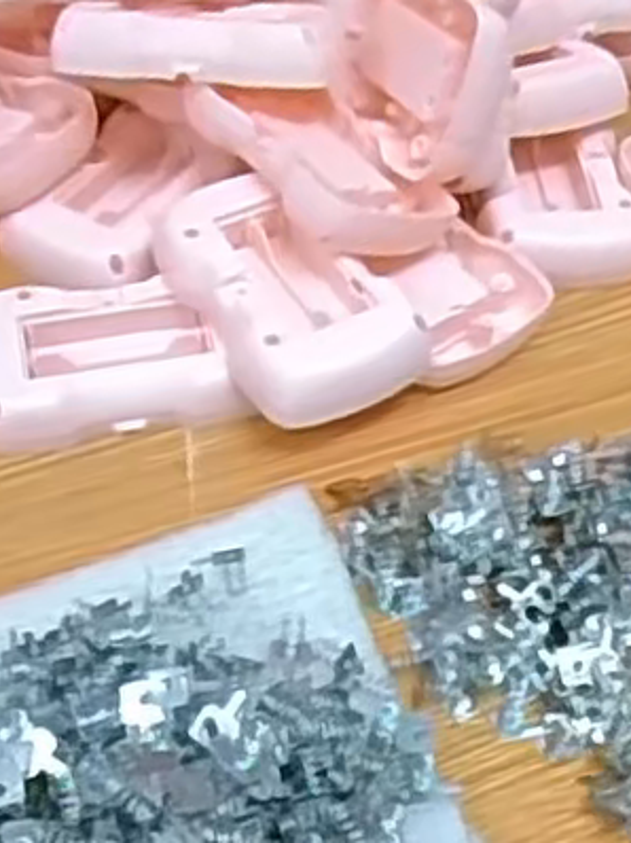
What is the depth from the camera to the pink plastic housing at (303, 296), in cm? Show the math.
Edges: (210, 184), (366, 409)
Physical size parallel to the image plane ≈ 8.0 cm
Size in the image = √((366 − 210)² + (409 − 184)²) = 274 px
Focal length ≈ 1340 px
Distance = focal length × physical size / size in the image = 1340 × 8.0 / 274 = 39.1 cm
